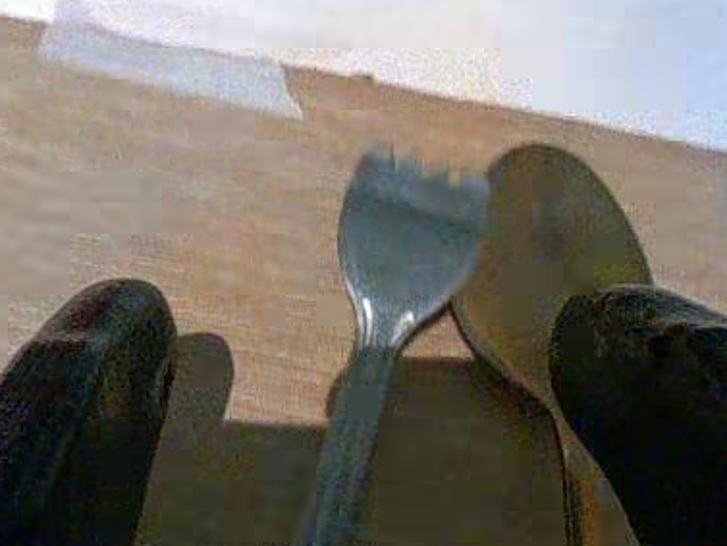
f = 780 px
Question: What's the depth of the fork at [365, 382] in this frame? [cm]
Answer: 13

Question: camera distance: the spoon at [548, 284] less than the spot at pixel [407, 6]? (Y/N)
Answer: Y.

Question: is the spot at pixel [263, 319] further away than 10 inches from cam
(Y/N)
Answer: N.

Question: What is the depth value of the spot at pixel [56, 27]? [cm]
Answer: 19

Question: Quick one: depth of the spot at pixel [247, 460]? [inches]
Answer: 5

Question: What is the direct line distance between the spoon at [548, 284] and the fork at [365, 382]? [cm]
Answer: 4

